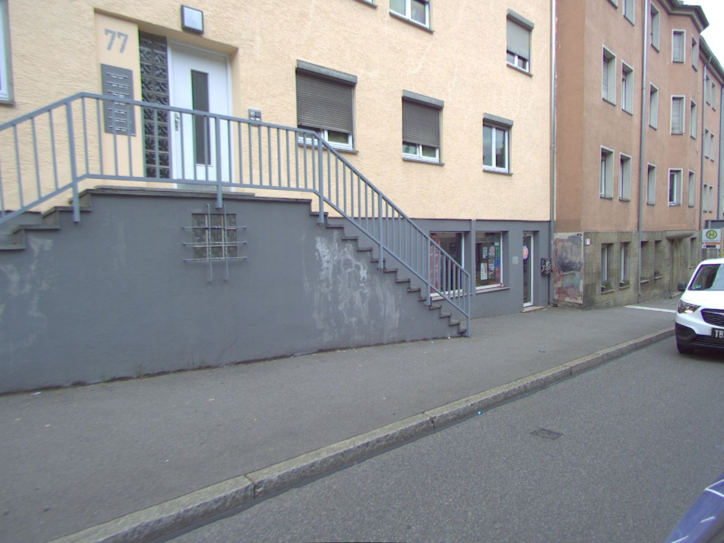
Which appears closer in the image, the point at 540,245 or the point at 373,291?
the point at 373,291

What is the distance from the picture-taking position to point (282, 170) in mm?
7493

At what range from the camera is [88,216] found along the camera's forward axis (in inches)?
182

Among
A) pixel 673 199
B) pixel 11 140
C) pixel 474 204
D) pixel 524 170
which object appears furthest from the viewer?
pixel 673 199

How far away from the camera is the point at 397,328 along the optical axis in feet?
25.1

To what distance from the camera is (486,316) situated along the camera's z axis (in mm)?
11282

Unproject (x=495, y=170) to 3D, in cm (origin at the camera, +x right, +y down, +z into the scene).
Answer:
(343, -251, 1155)

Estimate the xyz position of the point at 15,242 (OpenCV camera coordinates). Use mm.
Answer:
(-3261, -258, 4191)

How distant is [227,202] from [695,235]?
26.4 meters

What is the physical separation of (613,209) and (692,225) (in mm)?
8363

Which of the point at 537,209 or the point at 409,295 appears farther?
the point at 537,209

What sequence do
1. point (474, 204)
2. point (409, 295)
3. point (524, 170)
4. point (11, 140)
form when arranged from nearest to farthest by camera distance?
point (11, 140) → point (409, 295) → point (474, 204) → point (524, 170)

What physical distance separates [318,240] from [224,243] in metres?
1.43

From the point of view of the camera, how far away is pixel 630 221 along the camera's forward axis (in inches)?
639

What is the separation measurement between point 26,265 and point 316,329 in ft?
11.6

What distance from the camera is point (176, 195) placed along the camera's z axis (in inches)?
204

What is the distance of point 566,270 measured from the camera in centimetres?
1365

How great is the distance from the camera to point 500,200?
38.5 feet

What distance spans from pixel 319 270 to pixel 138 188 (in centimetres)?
264

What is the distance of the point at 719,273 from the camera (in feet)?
31.4

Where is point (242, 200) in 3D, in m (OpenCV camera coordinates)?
(-1.54, -0.88, 5.74)

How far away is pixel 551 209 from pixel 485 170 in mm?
3534

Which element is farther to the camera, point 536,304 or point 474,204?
point 536,304
